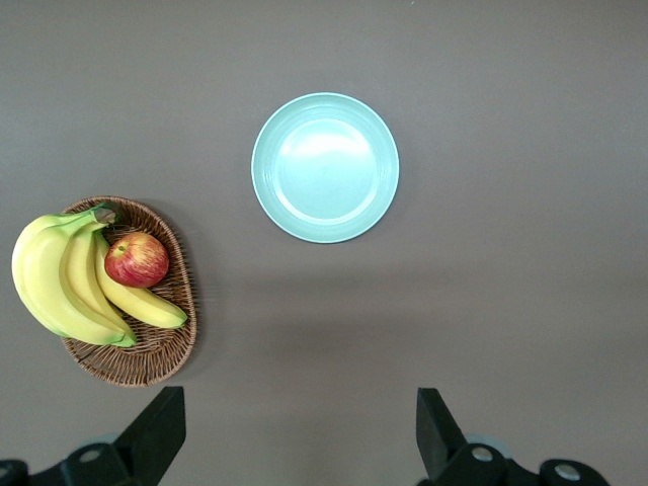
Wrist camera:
Q: If the gripper moved sideways into the red apple, which side of the gripper, left or right, would lead into the contact, as the camera sees it?
(a) right
(b) left
A: (b)
Q: Say someone nudges the red apple straight away from the middle of the picture. Would it slide right or left?
(a) left
(b) right
A: (a)
